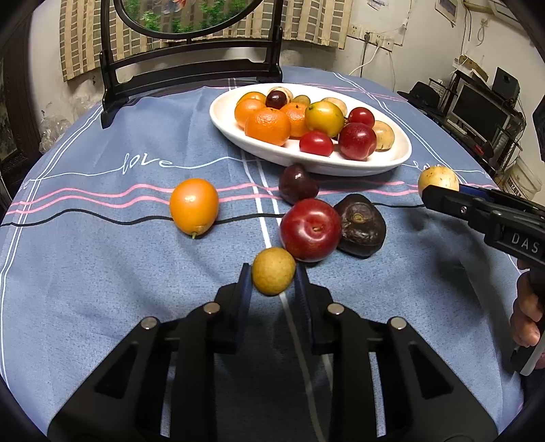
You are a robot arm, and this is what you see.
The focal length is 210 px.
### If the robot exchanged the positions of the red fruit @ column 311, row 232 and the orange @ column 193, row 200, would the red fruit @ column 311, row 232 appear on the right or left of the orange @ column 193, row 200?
left

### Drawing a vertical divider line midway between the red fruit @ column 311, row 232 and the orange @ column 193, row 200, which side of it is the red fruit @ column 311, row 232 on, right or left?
right

